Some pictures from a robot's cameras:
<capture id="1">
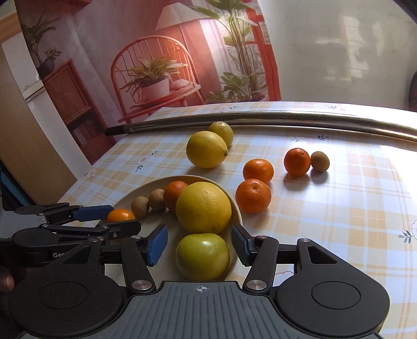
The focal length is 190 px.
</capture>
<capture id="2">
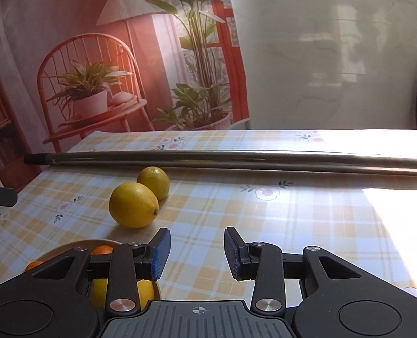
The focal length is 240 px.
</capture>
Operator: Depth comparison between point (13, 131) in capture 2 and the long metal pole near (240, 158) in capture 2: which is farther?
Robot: Point (13, 131) in capture 2 lies farther out.
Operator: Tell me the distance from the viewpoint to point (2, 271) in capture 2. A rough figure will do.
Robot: That's 247 millimeters.
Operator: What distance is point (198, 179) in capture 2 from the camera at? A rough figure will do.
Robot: Depth: 363 millimeters.
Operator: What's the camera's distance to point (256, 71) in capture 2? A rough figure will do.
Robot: The camera is 1274 millimeters from point (256, 71) in capture 2.
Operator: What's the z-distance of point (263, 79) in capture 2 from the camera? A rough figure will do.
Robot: Its depth is about 1287 millimeters.
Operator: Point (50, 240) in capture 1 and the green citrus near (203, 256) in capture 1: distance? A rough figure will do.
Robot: It comes to 124 millimeters.
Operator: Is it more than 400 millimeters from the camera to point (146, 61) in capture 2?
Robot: yes
